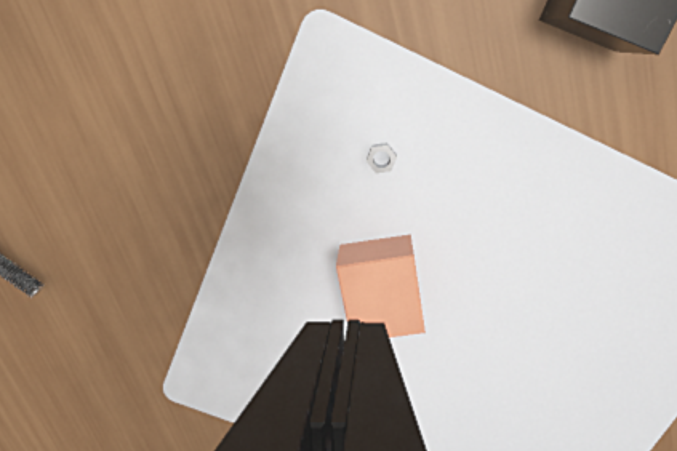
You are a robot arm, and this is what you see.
Question: How close are the fingertips to the nut seen at (381, 167), distance-wise? (in centimeters)
Answer: About 22.3 cm.

Question: How far ahead of the fingertips is the block seen at (381, 283), measured along the gripper's pointing direction? (in centimeters)
Answer: About 19.5 cm.

